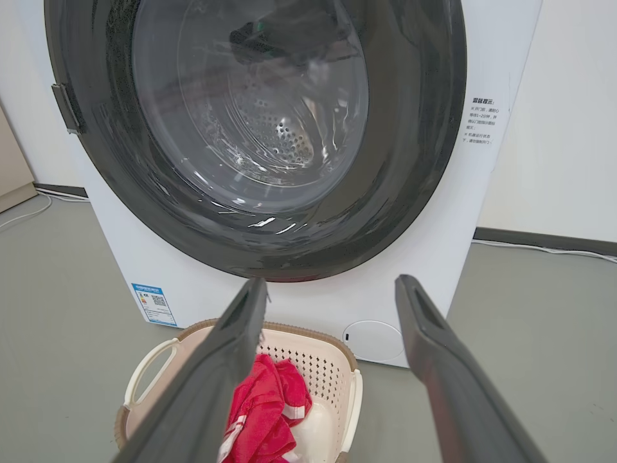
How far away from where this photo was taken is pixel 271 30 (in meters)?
0.367

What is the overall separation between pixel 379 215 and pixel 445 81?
15.8 centimetres

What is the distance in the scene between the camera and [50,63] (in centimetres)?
40.7

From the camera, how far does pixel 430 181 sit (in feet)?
1.106

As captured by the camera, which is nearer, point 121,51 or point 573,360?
point 121,51

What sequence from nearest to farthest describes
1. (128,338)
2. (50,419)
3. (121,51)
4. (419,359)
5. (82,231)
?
1. (419,359)
2. (121,51)
3. (50,419)
4. (128,338)
5. (82,231)

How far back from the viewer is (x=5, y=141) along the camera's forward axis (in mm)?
1006

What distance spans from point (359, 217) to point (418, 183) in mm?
84

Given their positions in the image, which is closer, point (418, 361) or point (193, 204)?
point (418, 361)

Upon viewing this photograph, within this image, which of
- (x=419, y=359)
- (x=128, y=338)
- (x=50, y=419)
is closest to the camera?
(x=419, y=359)

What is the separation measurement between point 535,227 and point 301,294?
720mm

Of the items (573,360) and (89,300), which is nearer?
(573,360)

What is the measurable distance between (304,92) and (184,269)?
36.7 centimetres

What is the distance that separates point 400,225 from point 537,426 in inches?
17.12

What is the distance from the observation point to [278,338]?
52.4 cm

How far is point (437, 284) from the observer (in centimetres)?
45.6

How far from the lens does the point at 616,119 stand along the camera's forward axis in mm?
643

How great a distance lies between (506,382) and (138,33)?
779 millimetres

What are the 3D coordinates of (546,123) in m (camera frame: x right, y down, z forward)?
(0.544, -0.248, 0.686)

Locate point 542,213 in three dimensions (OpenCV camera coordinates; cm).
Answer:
(62.9, -4.7, 81.1)

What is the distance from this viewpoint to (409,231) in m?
0.420

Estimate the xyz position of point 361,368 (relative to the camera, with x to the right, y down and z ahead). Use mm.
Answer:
(100, 258, 592)

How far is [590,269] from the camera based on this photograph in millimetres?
776
